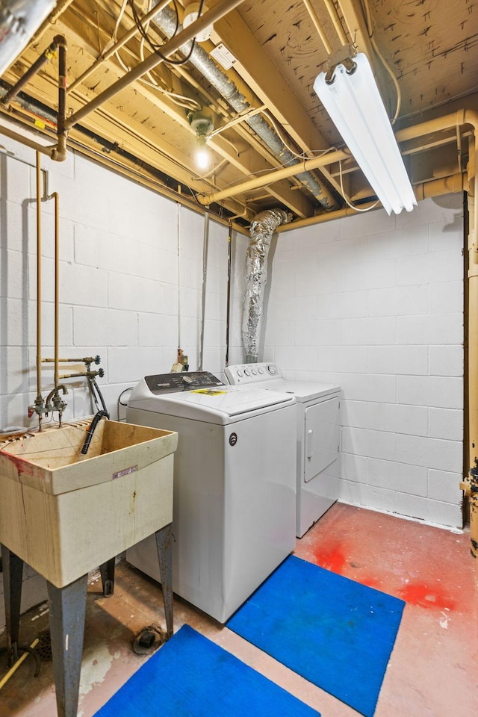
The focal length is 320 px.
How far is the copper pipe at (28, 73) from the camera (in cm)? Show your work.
Opposite edges: (57, 44), (1, 104)
True size ≈ 32.4 cm
Apparent size = √((57 - 1)² + (104 - 44)²) = 82 px
Depth = focal length × true size / apparent size = 320 × 32.4 / 82 = 126.4 cm
